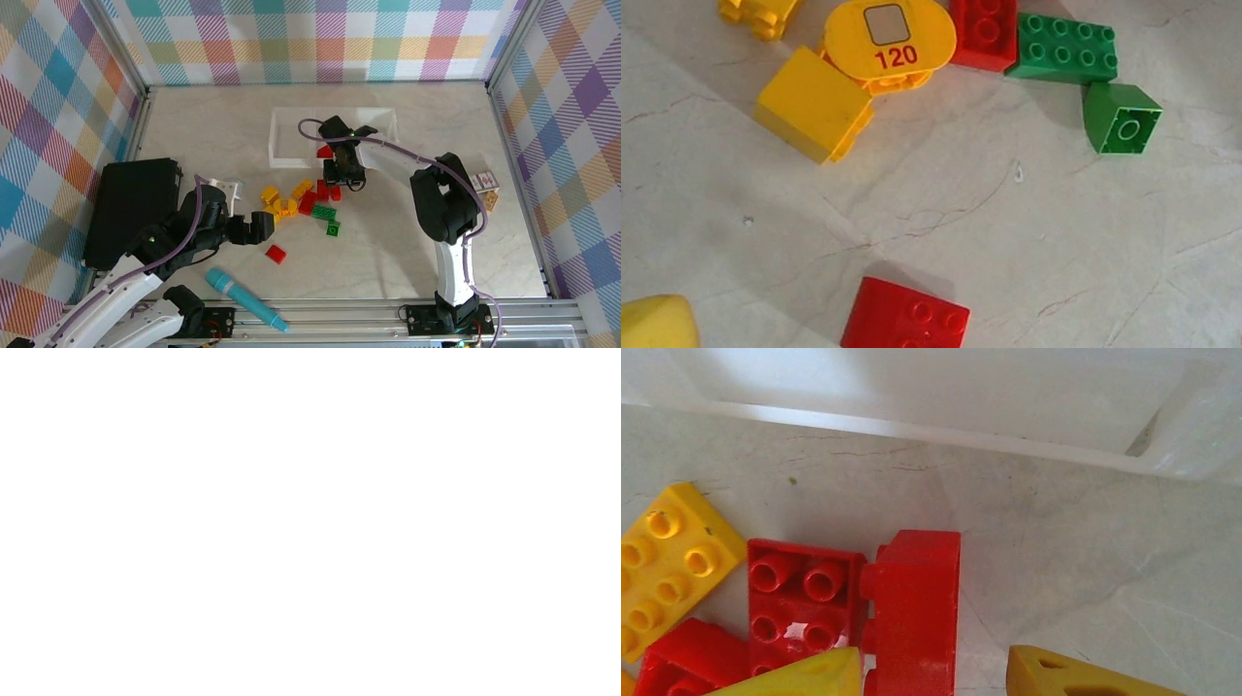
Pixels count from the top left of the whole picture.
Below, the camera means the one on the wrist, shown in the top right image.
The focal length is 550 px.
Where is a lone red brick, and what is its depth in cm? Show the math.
Position in the image: (907, 326)
Opposite edges: (852, 312), (962, 345)
Size in pixels = √((962 - 852)² + (345 - 312)²) = 115 px
True size ≈ 5.1 cm
Distance from the camera = focal length · true size / size in pixels = 550 · 5.1 / 115 = 24.4 cm
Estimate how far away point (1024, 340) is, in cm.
27.3
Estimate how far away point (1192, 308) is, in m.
0.318
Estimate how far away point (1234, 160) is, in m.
0.360
